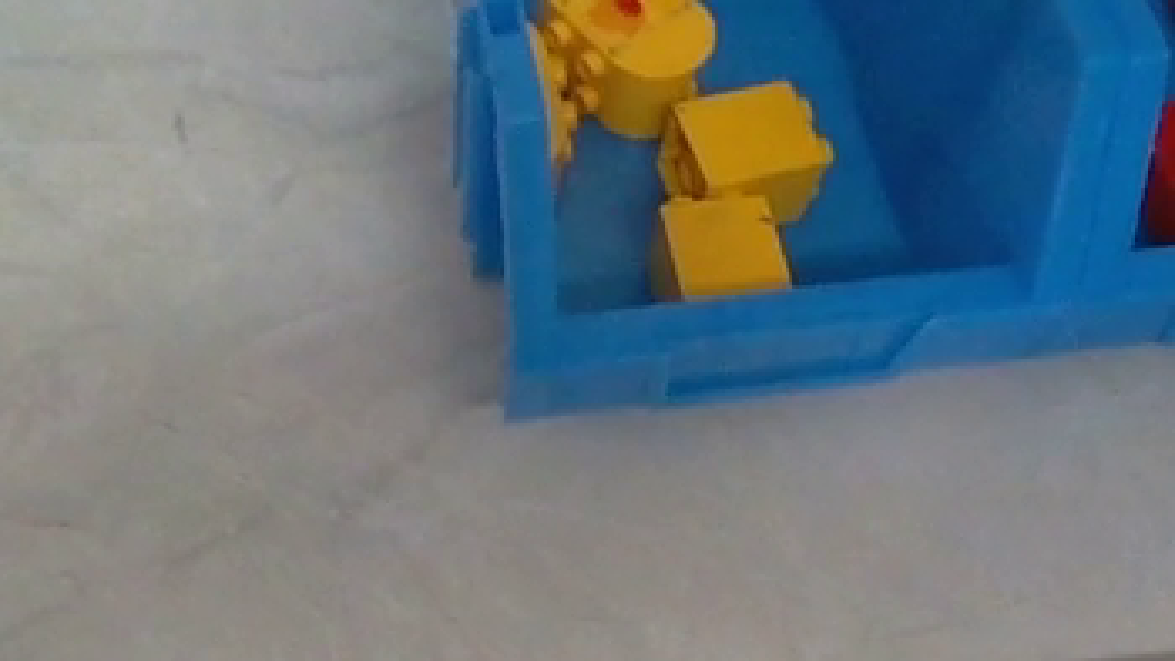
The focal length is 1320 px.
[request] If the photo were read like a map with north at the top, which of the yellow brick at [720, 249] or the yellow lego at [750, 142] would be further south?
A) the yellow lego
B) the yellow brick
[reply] B
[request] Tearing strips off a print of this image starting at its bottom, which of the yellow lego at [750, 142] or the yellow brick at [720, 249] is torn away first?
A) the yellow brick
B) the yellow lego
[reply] A
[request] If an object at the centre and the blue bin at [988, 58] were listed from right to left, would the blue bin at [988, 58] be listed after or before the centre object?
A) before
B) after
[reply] A
